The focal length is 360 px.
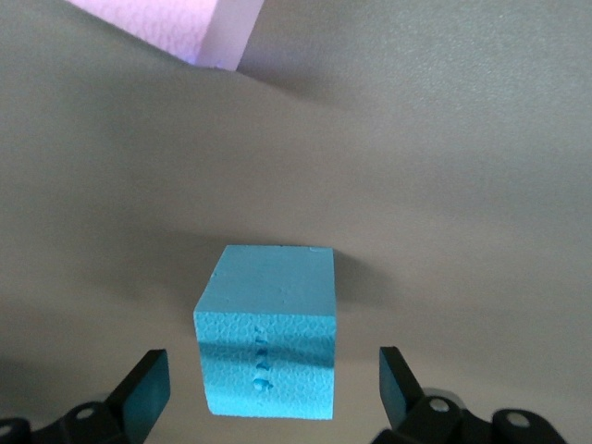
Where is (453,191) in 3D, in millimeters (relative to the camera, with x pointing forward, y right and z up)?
(181, 79, 16)

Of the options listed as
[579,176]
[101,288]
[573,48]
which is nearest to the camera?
[573,48]

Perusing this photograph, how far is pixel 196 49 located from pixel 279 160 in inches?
3.11

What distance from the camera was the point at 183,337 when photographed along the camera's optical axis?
0.23 metres

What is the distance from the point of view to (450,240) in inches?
7.52

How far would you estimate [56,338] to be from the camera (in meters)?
0.23

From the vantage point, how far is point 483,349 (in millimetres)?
218

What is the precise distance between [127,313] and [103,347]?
0.04 m

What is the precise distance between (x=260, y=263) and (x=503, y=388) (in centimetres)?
18.2

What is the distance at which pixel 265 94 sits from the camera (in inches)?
6.57

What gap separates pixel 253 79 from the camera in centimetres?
16.5

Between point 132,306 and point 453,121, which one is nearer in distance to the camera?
point 453,121

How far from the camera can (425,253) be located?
0.20 metres

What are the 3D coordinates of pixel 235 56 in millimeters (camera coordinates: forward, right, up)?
(151, -27, 71)

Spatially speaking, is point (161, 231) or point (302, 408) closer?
point (302, 408)

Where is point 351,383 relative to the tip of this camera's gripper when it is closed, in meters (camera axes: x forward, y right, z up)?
(0.070, 0.046, -0.045)

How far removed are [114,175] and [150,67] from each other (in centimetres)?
5.9

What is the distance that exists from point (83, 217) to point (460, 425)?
199 millimetres

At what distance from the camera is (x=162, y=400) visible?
5.58 inches

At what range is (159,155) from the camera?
0.592 ft

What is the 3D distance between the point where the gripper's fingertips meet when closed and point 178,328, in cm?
8.7

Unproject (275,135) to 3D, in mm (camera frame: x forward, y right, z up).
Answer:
(174, -11, 43)

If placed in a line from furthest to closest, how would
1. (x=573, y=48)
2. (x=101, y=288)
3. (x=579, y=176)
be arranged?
(x=101, y=288), (x=579, y=176), (x=573, y=48)

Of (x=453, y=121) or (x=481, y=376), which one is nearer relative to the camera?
(x=453, y=121)

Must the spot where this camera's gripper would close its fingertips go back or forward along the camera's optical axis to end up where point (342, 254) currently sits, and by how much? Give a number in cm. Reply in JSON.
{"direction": "forward", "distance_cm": 3.4}

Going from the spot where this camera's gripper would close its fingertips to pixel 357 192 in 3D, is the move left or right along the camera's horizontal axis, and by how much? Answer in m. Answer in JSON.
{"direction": "right", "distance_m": 0.041}

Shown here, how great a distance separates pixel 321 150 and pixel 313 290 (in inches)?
2.68
